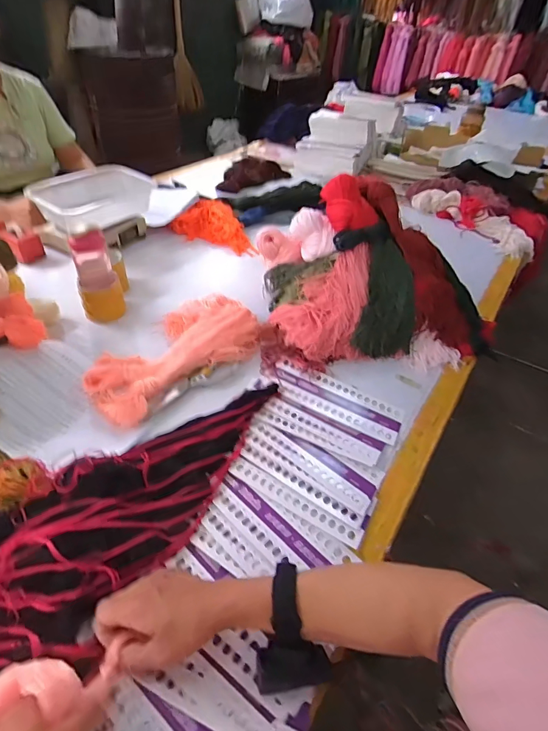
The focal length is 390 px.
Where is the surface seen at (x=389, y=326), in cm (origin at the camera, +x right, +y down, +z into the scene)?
(21.6, -7.5, 74.4)

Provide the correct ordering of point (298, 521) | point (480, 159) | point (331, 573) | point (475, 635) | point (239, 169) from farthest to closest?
point (480, 159)
point (239, 169)
point (298, 521)
point (331, 573)
point (475, 635)

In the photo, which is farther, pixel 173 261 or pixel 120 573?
pixel 173 261

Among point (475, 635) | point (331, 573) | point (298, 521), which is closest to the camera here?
point (475, 635)

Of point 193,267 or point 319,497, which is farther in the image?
point 193,267

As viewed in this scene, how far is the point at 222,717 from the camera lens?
39.3 cm

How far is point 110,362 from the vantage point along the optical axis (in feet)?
2.20

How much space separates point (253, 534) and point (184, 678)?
158mm

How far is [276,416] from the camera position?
0.66 meters

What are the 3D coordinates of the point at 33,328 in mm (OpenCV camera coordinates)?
(-416, -66, 655)

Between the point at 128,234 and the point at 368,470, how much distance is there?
845 millimetres

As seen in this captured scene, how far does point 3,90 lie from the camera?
1.10 m

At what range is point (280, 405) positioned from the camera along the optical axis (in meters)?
0.68

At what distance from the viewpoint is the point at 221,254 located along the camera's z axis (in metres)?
1.06

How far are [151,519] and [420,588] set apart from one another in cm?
32.5

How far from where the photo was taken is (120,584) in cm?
45.4

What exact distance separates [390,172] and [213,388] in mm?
1318

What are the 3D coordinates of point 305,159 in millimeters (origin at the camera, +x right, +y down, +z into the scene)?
(133, -895, 1651)

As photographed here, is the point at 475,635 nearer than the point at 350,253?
Yes

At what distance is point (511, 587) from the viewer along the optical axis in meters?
1.19

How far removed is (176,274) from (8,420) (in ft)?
1.77

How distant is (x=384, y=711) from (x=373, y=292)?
916 mm

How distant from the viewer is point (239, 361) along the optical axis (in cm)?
72.9
